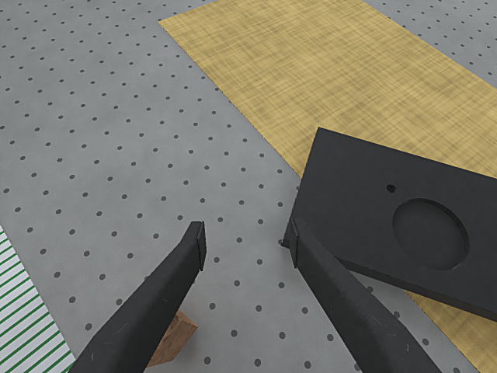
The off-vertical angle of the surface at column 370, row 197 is 90 deg.
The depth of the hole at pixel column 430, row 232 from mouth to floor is 0.5 centimetres.
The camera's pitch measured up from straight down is 29 deg.
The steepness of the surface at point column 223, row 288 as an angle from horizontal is 0 deg.
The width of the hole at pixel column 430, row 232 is 5.1 centimetres.
